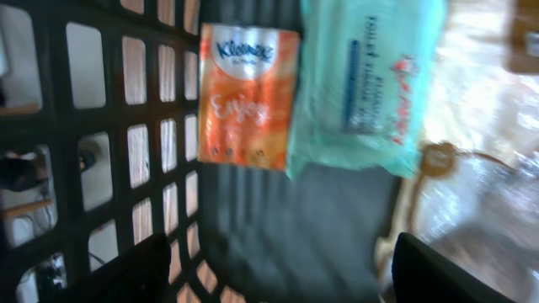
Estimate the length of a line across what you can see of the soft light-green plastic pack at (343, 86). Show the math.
Physical size ≈ 6.5 cm
Endpoints: (300, 82), (425, 94)
Apparent size = sqrt((425 - 300)^2 + (94 - 82)^2) = 126 px
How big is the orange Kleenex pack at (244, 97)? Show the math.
Physical size ≈ 7.4 cm
Endpoints: (239, 164), (251, 27)
Apparent size = sqrt((251 - 239)^2 + (164 - 27)^2) = 138 px
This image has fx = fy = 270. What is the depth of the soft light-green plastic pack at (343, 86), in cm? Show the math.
Distance = focal length * physical size / apparent size = 270 * 6.5 / 126 = 13.9 cm
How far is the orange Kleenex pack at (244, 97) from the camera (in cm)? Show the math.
Distance = focal length * physical size / apparent size = 270 * 7.4 / 138 = 14.5 cm
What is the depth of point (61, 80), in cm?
8.1
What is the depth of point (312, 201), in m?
0.185
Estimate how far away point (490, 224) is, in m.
0.154
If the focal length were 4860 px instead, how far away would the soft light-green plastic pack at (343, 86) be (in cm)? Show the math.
Distance = focal length * physical size / apparent size = 4860 * 6.5 / 126 = 250.7 cm
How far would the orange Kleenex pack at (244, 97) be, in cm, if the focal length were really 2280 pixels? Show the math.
Distance = focal length * physical size / apparent size = 2280 * 7.4 / 138 = 122.3 cm
